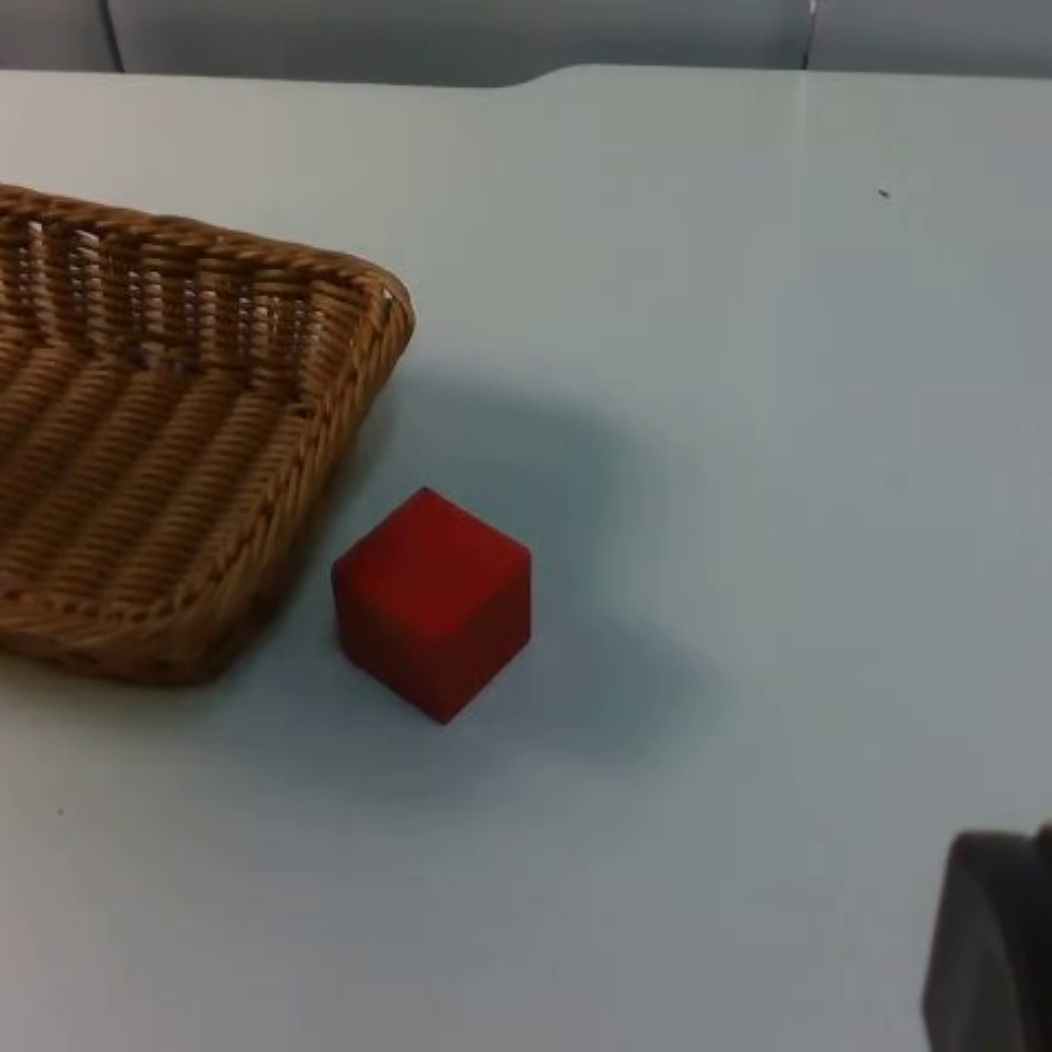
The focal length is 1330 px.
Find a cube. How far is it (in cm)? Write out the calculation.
Pixel: (435, 603)
Opposite edges: (365, 670), (501, 533)
Span in the image = sqrt((501 - 365)**2 + (670 - 533)**2) = 193 px
Physical span ~ 6.8 cm
Distance = focal length * physical span / span in the image = 1330 * 6.8 / 193 = 46.9 cm
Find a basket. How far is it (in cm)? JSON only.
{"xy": [90, 439], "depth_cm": 54.0}
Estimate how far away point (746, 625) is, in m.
0.483
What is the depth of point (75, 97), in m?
0.729
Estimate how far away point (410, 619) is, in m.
0.428
